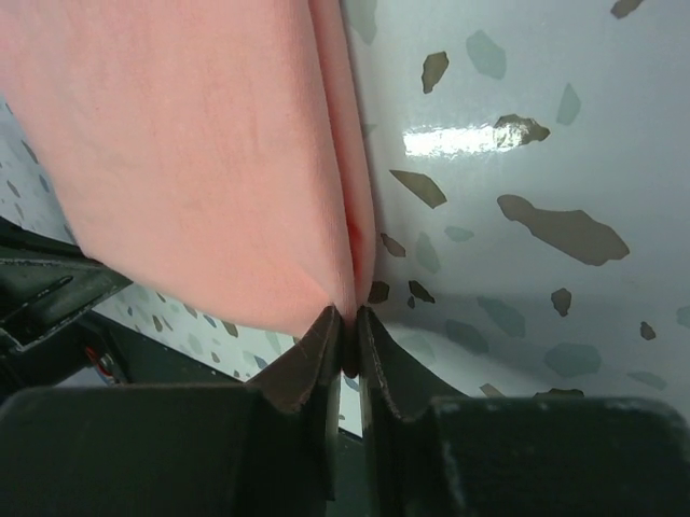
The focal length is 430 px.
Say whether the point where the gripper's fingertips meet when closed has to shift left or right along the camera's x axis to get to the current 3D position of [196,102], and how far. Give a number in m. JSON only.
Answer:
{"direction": "left", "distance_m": 0.049}

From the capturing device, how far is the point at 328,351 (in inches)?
4.05

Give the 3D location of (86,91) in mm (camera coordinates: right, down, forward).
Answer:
(-110, -72, 172)

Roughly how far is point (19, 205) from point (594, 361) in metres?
0.492

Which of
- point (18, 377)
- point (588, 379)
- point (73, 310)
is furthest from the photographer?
point (18, 377)

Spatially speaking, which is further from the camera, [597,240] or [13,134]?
[13,134]

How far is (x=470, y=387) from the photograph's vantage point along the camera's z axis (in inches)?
5.85

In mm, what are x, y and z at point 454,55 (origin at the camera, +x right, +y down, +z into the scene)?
(23, -49, 98)

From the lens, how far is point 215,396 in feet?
0.112

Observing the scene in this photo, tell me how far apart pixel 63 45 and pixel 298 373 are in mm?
174

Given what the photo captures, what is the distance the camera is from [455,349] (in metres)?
0.144

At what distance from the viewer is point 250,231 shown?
14.9 centimetres

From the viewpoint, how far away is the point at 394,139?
0.119 metres

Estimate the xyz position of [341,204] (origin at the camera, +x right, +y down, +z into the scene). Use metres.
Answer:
(-0.004, -0.018, 0.122)

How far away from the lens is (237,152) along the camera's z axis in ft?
0.440

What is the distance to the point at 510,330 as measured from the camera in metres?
0.126

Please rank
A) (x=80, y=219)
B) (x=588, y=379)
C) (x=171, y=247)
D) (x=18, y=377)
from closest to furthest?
1. (x=588, y=379)
2. (x=171, y=247)
3. (x=80, y=219)
4. (x=18, y=377)

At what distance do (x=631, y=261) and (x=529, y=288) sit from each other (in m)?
0.026

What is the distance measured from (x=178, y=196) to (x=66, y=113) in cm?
8.0

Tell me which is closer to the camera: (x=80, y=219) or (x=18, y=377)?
(x=80, y=219)

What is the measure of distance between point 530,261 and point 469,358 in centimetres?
4.5

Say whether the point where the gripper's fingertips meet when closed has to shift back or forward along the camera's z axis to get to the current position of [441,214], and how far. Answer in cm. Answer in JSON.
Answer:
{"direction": "back", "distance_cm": 2.8}

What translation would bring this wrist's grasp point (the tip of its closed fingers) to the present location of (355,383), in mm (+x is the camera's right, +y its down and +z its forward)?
(2, 36, 44)

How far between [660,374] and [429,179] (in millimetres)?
77

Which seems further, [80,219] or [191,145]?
[80,219]

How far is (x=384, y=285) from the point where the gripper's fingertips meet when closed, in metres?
0.016

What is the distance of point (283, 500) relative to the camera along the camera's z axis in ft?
0.182
